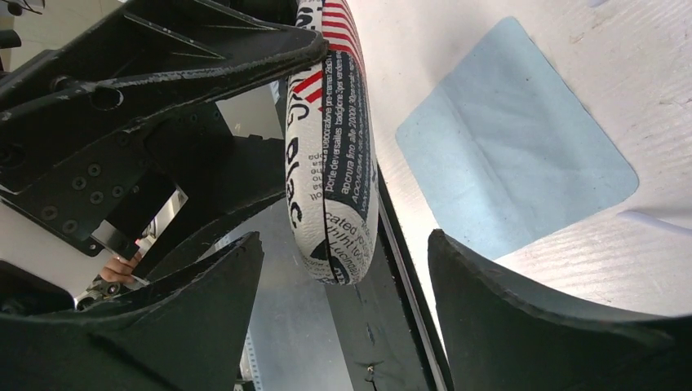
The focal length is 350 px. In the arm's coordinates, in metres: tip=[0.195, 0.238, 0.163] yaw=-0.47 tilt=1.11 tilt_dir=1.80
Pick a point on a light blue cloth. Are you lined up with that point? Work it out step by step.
Light blue cloth: pixel (520, 167)
Going straight down, the gripper lands at: (513, 205)
Offset right in the picture: about 0.003 m
Offset up in the picture: about 0.026 m
Picture right, in the arm's axes = (cos(yaw), sin(yaw)) = (cos(-0.47), sin(-0.47)) = (0.892, -0.453)
Picture up, in the arm's axes = (-sin(yaw), cos(yaw)) = (0.453, 0.892)
Move = offset right * picture right + offset up * picture up = 0.003 * (0.892, -0.453) + 0.026 * (0.453, 0.892) = (0.014, 0.022) m
New position = tip + move = (0.195, 0.238) + (0.014, 0.022) = (0.209, 0.260) m
Distance to move = sqrt(0.014^2 + 0.022^2) = 0.026 m
Lined up (within 0.02 m)? 0.026 >= 0.02, so no
